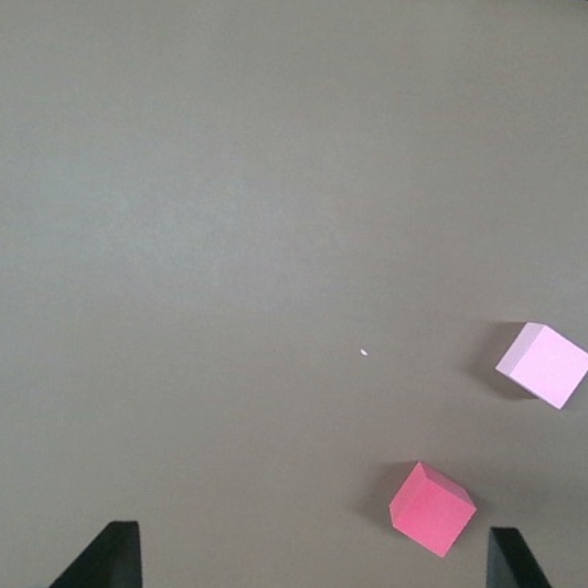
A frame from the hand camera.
The approach-axis offset between the TCP and the matte red cube is 403 mm.
From the hand's current position, the matte red cube is to the right.
